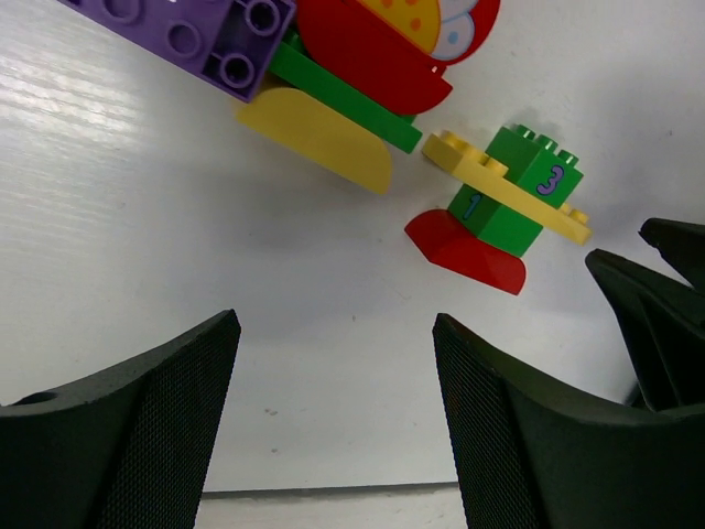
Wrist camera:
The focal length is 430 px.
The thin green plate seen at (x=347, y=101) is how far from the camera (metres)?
Approx. 0.148 m.
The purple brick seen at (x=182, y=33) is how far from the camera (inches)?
Approx. 4.6 in.
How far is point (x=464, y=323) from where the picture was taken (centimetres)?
Approx. 27.6 cm.
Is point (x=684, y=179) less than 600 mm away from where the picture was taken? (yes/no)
Yes.
